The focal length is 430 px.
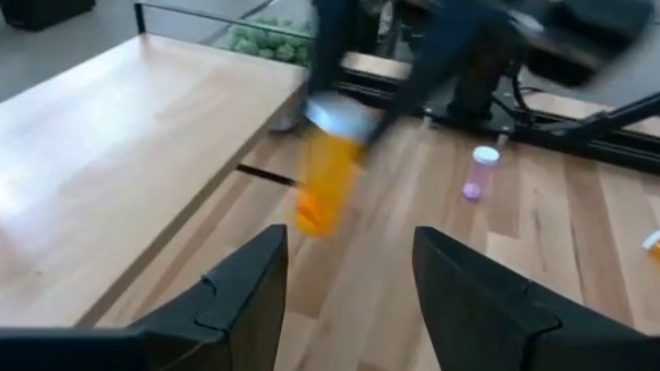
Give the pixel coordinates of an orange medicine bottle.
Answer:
[324, 180]

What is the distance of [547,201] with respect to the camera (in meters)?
0.511

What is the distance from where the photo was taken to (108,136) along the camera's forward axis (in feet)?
0.980

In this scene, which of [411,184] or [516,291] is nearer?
[516,291]

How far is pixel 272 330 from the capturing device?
85 millimetres

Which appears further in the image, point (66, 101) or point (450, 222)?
point (450, 222)

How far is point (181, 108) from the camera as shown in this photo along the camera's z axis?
33.5 cm

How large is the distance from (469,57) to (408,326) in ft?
0.849

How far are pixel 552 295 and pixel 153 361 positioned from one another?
6.4 cm

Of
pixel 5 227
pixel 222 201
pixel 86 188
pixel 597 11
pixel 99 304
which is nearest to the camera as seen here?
pixel 597 11

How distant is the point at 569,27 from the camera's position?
6.68 inches

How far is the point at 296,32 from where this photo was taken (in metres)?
0.504

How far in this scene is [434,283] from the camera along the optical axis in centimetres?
9.2

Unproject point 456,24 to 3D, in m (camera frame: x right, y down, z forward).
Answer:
(0.051, -0.066, 0.173)

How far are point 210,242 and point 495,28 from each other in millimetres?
333

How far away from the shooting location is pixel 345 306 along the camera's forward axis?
0.378 meters

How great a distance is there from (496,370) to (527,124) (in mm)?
593

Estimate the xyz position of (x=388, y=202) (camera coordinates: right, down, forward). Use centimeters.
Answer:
(6.6, 1.9, 48.8)
